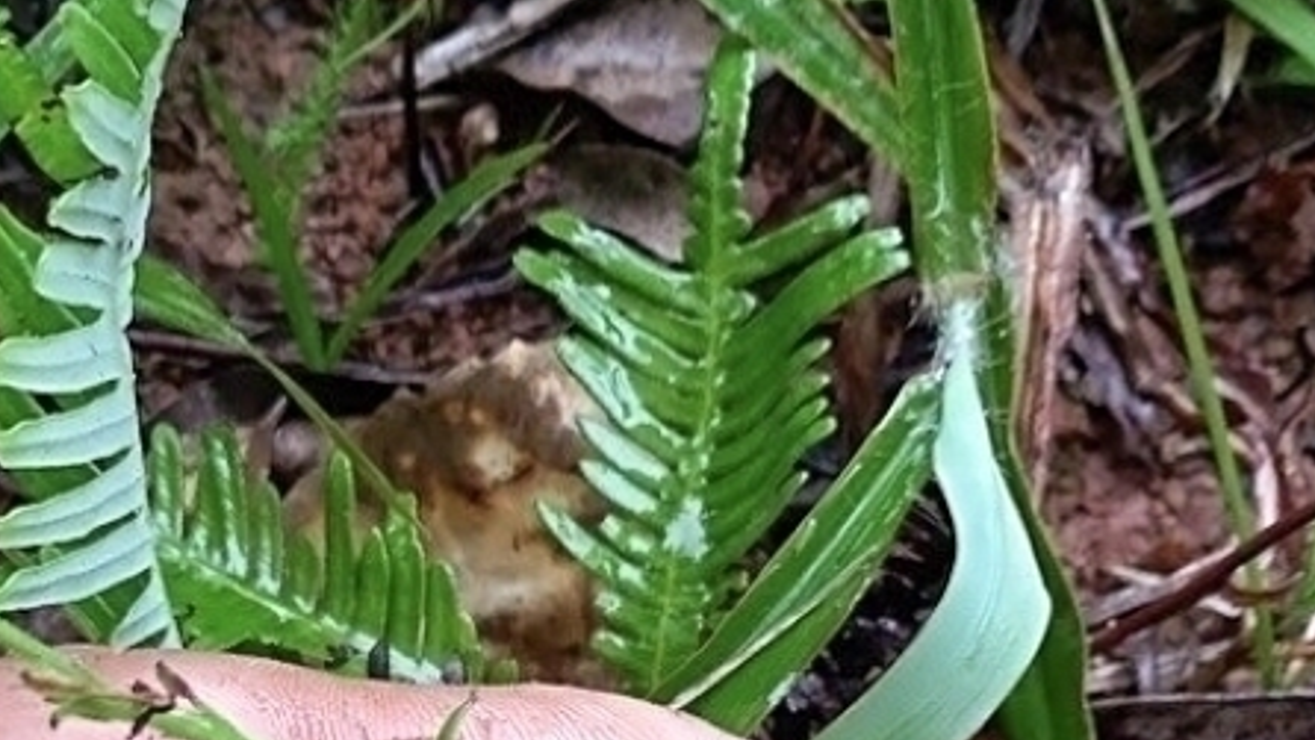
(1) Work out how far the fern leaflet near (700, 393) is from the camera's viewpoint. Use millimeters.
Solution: Approximately 293 mm.
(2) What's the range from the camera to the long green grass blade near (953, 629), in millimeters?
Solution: I'd estimate 276 mm.
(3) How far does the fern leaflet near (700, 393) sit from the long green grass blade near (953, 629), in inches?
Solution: Just about 1.2 in.
